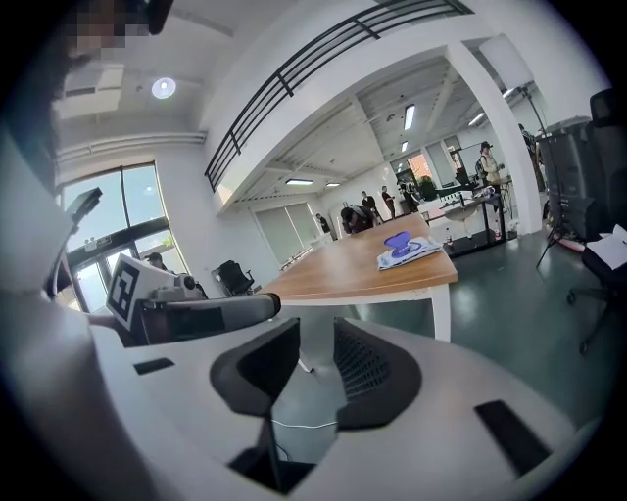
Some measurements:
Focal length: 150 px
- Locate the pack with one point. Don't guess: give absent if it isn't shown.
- (407, 251)
